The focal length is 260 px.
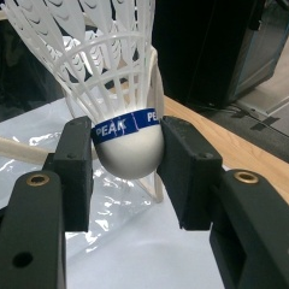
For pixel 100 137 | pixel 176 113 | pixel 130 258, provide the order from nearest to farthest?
1. pixel 100 137
2. pixel 130 258
3. pixel 176 113

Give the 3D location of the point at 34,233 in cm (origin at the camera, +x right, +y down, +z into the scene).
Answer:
(-2.3, 1.8, 5.1)

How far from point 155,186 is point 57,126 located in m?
0.207

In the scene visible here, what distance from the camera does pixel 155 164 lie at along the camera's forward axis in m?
0.106

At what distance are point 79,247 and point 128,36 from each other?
26.8 cm

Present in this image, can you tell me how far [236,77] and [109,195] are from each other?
4.732 feet

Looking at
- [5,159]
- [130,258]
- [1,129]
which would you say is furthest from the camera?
[1,129]

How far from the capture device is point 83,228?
81 mm

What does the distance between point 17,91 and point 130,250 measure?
10.76 inches

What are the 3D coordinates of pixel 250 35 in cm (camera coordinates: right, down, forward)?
(54.5, -56.7, 144.3)

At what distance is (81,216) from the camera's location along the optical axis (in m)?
0.080

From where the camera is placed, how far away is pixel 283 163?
0.457 m

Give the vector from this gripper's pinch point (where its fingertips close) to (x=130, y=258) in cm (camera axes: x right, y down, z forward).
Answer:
(-0.9, 12.2, 18.4)

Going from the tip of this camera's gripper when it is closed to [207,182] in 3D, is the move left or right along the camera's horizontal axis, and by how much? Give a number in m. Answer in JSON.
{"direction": "right", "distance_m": 0.026}

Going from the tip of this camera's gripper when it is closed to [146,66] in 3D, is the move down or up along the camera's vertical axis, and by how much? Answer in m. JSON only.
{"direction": "up", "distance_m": 0.037}

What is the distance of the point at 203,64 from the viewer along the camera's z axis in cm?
150.5

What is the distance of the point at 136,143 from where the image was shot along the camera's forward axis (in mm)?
99

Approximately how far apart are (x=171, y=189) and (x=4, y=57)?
327 millimetres

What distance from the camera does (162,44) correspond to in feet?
4.633

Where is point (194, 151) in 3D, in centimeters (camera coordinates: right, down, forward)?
(1.5, 0.2, 8.4)

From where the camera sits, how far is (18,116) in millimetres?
435

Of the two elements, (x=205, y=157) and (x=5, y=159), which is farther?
(x=5, y=159)

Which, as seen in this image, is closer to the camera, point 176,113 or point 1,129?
point 1,129

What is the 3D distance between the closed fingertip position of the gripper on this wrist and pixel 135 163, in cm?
1.2

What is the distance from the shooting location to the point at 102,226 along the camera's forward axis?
0.321 meters

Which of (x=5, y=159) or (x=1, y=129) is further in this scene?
(x=1, y=129)

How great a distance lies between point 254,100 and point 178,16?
880 mm
